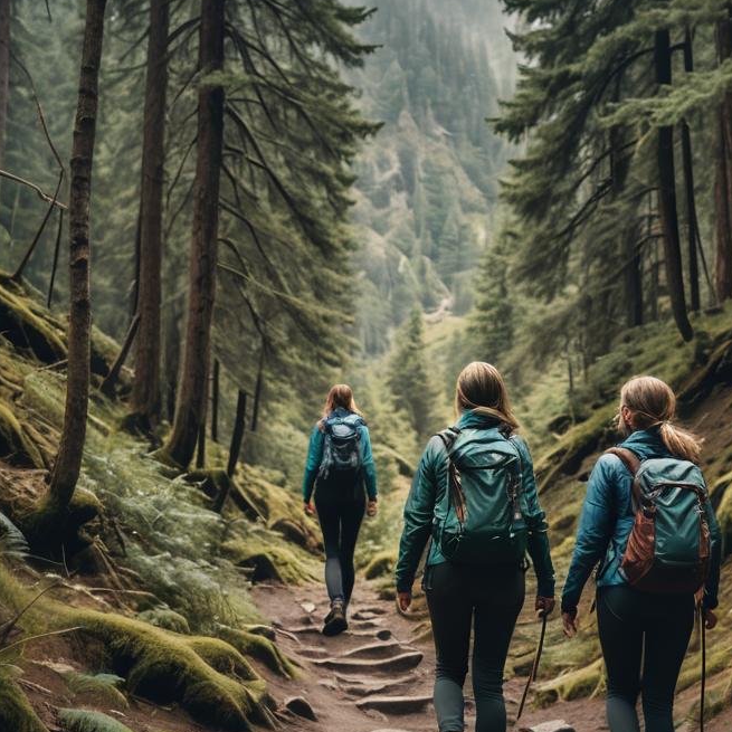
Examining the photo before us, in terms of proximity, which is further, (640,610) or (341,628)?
(341,628)

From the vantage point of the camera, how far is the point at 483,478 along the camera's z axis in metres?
4.03

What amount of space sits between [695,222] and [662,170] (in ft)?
6.21

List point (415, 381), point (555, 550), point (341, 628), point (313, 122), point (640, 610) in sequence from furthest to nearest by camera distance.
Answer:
point (415, 381)
point (313, 122)
point (555, 550)
point (341, 628)
point (640, 610)

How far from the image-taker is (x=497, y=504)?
397 centimetres

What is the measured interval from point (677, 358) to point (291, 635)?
25.9 ft

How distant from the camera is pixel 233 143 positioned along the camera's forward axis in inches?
659

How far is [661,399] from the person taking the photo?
4.10 m

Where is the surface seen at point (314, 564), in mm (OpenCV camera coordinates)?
(-980, 3899, 15339)

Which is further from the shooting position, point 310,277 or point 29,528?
point 310,277

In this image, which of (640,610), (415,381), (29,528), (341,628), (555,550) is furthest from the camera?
(415,381)

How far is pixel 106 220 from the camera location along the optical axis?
21.6m

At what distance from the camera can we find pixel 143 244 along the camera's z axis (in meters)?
12.5

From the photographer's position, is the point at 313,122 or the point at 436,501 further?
the point at 313,122

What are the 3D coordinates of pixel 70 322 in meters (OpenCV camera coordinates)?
(-2.09, -0.32, 5.66)

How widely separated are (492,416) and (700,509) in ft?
3.87

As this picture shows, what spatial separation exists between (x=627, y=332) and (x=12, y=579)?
12.9 meters

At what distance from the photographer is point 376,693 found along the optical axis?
7.45 m

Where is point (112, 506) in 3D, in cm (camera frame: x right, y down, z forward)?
(-229, 128, 724)

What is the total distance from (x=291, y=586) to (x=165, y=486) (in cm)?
408

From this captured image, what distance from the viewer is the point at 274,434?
26.2m

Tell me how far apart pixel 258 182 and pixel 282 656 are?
11048 mm

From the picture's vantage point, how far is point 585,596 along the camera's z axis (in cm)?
906
